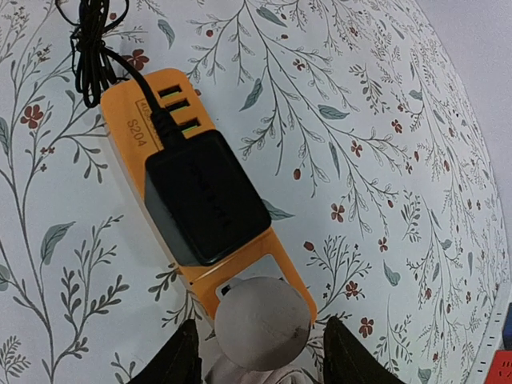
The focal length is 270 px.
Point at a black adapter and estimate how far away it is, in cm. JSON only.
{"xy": [205, 206], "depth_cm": 7.4}
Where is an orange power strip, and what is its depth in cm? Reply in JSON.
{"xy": [126, 112], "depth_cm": 11.7}
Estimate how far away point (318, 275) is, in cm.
17.4
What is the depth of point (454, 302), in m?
0.239
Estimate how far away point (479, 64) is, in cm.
37.4
